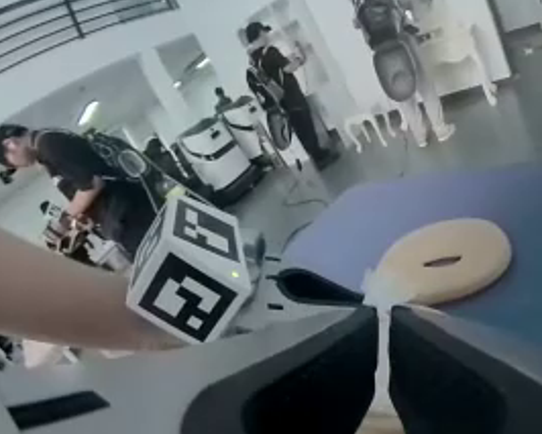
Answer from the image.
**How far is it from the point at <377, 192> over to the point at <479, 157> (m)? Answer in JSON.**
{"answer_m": 1.58}

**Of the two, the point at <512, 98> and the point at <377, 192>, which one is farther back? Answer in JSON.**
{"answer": "point at <512, 98>"}

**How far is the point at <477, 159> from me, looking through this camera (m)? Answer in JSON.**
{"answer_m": 1.79}

